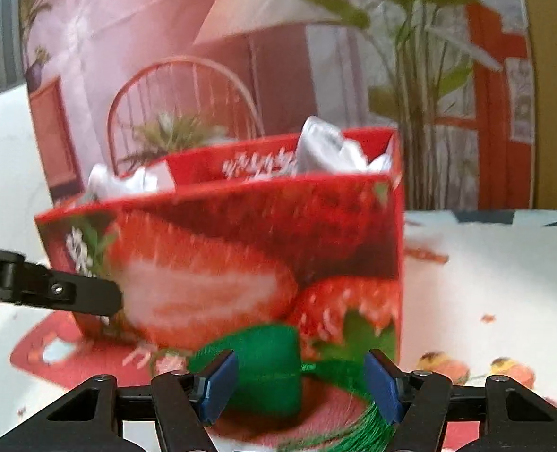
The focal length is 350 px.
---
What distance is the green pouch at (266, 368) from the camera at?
0.179 meters
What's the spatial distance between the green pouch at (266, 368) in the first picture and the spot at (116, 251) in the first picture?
0.147 meters
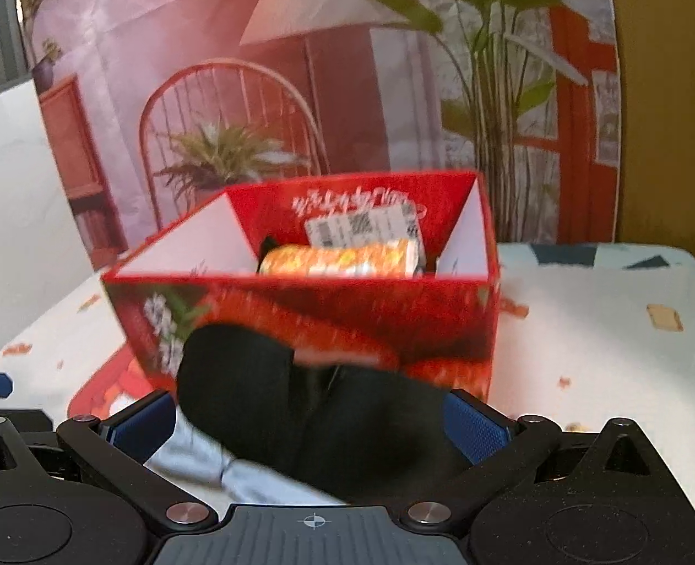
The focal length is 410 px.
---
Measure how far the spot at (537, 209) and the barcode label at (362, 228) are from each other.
0.347 meters
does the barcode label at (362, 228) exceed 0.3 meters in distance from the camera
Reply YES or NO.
YES
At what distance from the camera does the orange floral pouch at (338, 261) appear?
0.405 meters
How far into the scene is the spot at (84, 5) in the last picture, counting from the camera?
0.624 meters
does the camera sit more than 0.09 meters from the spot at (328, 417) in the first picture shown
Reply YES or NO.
YES
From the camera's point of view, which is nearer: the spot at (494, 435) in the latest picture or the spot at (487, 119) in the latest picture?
the spot at (494, 435) in the latest picture
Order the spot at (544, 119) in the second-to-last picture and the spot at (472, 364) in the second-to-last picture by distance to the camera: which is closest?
the spot at (472, 364) in the second-to-last picture
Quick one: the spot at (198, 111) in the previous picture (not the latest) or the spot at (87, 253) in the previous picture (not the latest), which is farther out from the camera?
the spot at (198, 111) in the previous picture (not the latest)
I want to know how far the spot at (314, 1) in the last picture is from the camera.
0.557 meters
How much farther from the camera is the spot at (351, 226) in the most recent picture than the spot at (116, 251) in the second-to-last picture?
0.225 meters
